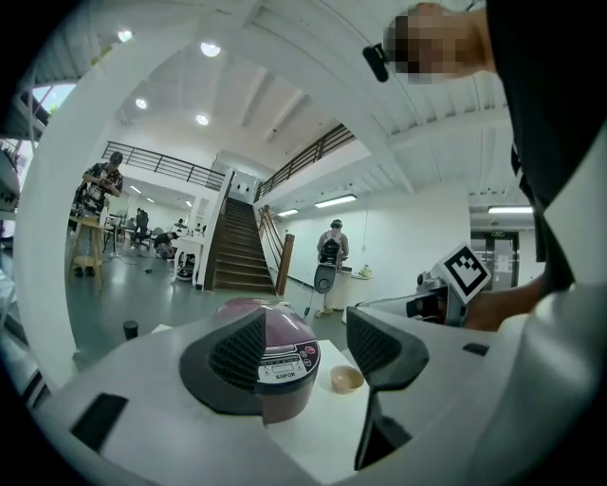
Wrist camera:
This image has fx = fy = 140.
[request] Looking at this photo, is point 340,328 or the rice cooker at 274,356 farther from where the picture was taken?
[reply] Point 340,328 sits farther back.
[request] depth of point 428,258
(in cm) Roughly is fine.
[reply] 191 cm.
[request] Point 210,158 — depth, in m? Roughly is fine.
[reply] Its depth is about 5.17 m.
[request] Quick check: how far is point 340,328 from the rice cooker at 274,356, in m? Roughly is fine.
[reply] I'd say 1.90 m.
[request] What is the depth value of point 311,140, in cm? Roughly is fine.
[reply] Roughly 555 cm from the viewpoint.
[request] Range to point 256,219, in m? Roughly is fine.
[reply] Approximately 5.22 m.
